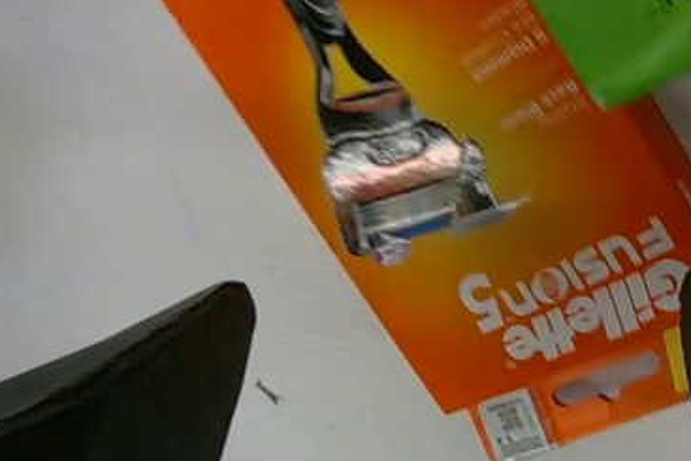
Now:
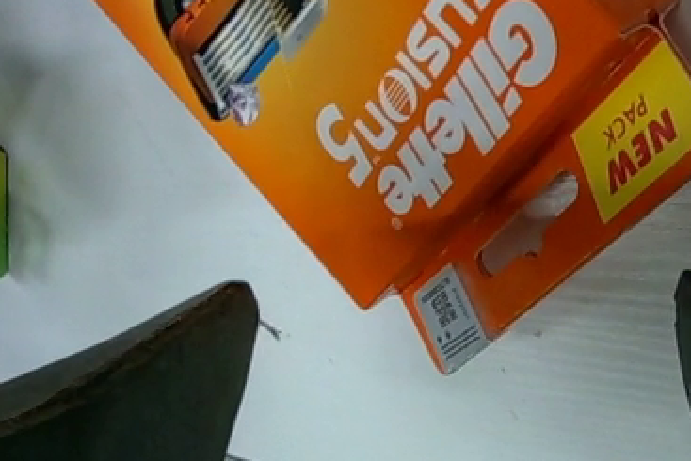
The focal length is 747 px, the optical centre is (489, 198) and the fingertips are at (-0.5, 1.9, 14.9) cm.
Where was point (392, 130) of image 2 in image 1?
[534, 305]
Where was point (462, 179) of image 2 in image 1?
[584, 350]
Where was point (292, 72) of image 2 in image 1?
[454, 244]
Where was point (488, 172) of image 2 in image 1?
[609, 351]
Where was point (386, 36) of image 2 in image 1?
[557, 248]
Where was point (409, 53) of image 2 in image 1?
[573, 264]
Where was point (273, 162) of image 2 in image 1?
[402, 297]
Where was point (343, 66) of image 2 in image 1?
[507, 254]
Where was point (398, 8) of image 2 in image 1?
[576, 235]
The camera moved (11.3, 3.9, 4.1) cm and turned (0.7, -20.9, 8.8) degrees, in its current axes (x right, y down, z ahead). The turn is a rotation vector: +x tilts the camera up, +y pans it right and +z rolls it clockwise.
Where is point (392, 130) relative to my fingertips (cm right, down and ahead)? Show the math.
Same point in image 1: (534, 305)
Lens distortion: small
Without the rotation = (534, 305) rotated by (-0.7, 20.9, -8.8) degrees = (845, 294)
Shift in x = 845 − 392 = 453 px
Pixels from centre = 845 − 489 = 356 px
Depth = (focal length × move right − pixels from centre × move ahead) / shift = (747 × 11.3 − 356 × 4.1) / 453 = (8441.1 − 1459.6) / 453 = 6981.5 / 453 = 15.4 cm
Right of the camera = (x − centre x) × depth / focal length = (392 − 489) × 15.4 / 747 = -2.0 cm
Down from the camera = (y − centre y) × depth / focal length = (130 − 198) × 15.4 / 747 = -1.4 cm
From the fingertips = (right, down, depth) − fingertips = (-2.0, -1.4, 15.4) − (-0.5, 1.9, 14.9) = (-1.5, -3.3, 0.5) cm
Between the fingers? no
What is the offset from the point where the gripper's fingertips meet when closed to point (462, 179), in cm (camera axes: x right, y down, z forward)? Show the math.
Same point in image 1: (584, 350)
Lens distortion: small
Without the rotation = (584, 350) rotated by (-0.7, 20.9, -8.8) degrees = (916, 339)
Shift in x = 916 − 462 = 454 px
Pixels from centre = 916 − 489 = 427 px
Depth = (focal length × move right − pixels from centre × move ahead) / shift = (747 × 11.3 − 427 × 4.1) / 454 = (8441.1 − 1750.7) / 454 = 6690.4 / 454 = 14.7 cm
Right of the camera = (x − centre x) × depth / focal length = (462 − 489) × 14.7 / 747 = -0.5 cm
Down from the camera = (y − centre y) × depth / focal length = (179 − 198) × 14.7 / 747 = -0.4 cm
From the fingertips = (right, down, depth) − fingertips = (-0.5, -0.4, 14.7) − (-0.5, 1.9, 14.9) = (0.0, -2.3, -0.2) cm
Between the fingers? no
